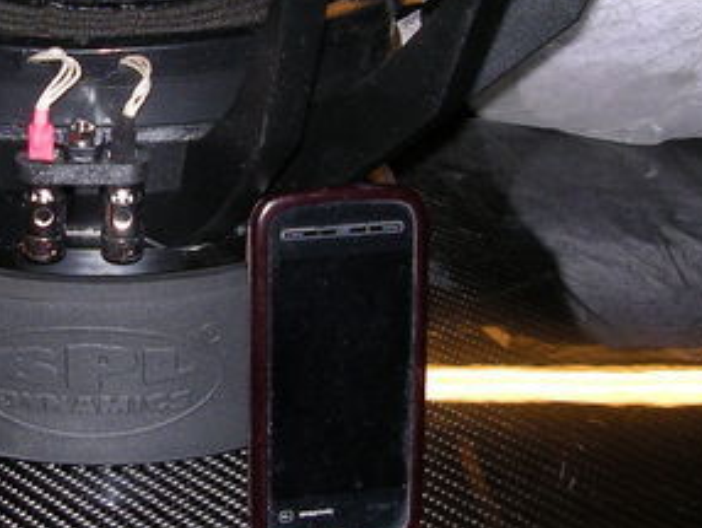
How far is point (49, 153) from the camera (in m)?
0.512
